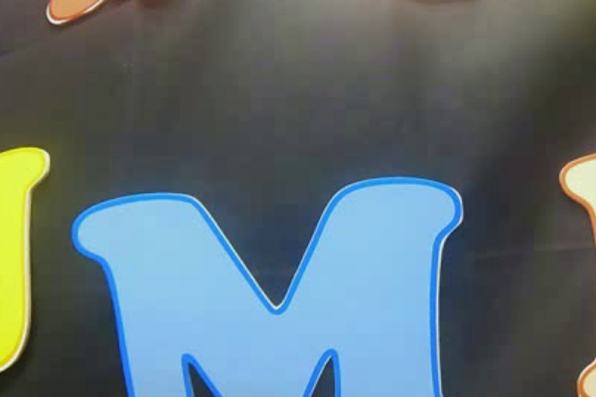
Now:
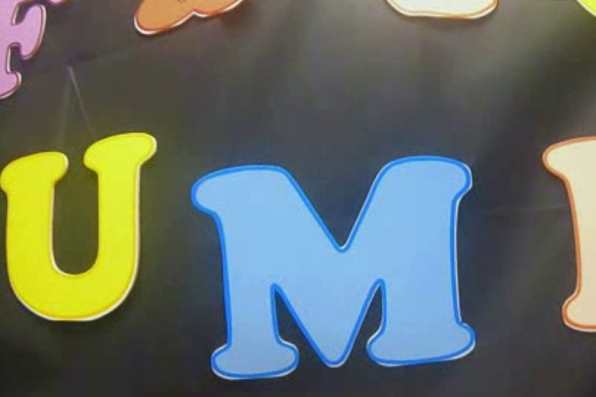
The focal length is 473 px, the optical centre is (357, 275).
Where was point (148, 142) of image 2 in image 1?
[41, 159]
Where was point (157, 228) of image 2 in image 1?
[49, 270]
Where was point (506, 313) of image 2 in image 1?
[504, 386]
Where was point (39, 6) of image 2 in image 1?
out of view
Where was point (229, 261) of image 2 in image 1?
[124, 324]
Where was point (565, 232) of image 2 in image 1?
[587, 278]
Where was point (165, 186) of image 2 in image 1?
[57, 218]
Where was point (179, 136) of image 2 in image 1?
[78, 152]
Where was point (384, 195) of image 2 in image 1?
[337, 232]
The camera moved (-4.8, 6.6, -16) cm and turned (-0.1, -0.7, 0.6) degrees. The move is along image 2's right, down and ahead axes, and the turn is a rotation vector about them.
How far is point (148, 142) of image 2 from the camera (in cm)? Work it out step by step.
Same point in image 1: (41, 159)
Lens distortion: too large to triangulate
Depth: about 57.1 cm
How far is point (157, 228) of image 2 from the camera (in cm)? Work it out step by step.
Same point in image 1: (49, 270)
Lens distortion: too large to triangulate
Depth: about 57.0 cm
